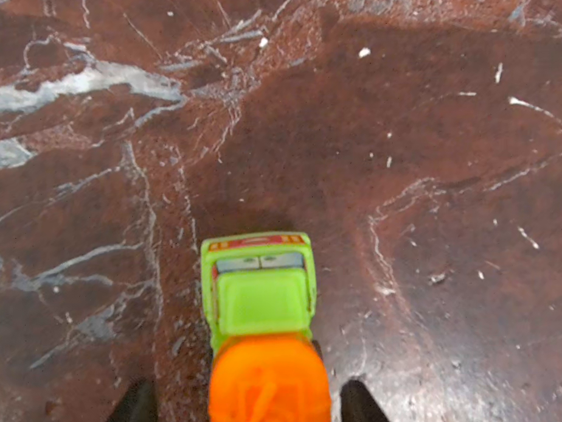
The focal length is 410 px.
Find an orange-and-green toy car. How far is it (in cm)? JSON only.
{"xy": [269, 378], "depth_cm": 8.3}
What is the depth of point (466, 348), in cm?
12.1
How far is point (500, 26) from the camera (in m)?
0.128
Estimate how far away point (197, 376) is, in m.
0.116
